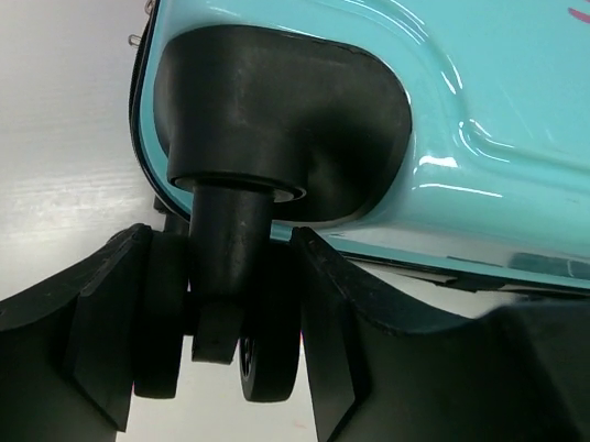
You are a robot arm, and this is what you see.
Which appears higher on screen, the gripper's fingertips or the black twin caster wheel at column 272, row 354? The gripper's fingertips are higher in the photo.
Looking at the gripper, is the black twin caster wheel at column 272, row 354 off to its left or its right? That's right.
